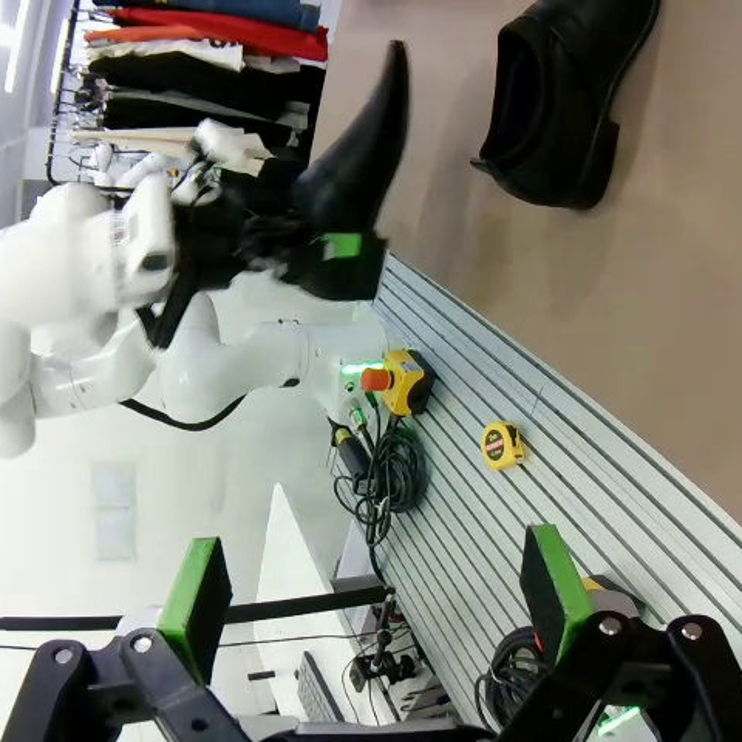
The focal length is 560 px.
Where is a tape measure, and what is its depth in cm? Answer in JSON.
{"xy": [504, 449], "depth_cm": 67.6}
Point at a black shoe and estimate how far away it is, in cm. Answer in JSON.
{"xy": [569, 50], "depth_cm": 31.3}
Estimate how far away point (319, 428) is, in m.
2.344
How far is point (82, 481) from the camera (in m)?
1.945
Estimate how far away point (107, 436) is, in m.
1.933
